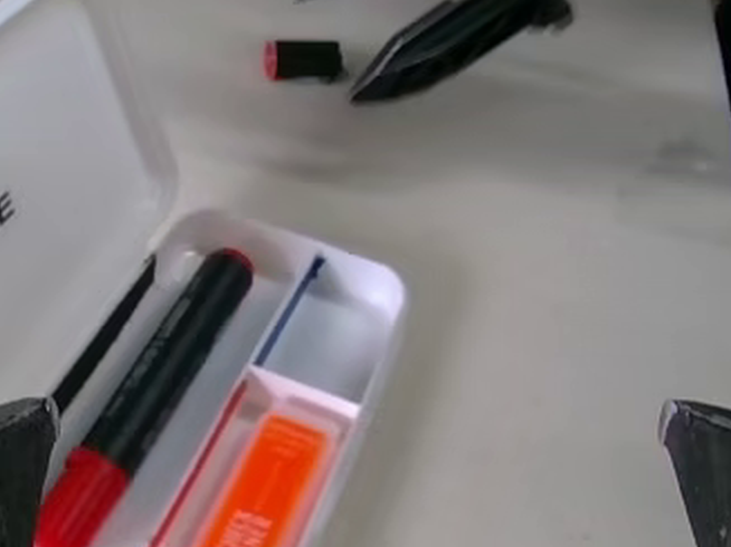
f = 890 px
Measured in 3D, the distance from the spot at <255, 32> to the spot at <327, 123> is seven centimetres.
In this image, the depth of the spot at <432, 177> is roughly thirty-seven centimetres.
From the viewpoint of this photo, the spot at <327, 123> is thirty-nine centimetres away.
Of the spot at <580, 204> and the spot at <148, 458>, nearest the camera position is the spot at <148, 458>.
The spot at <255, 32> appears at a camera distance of forty-three centimetres.
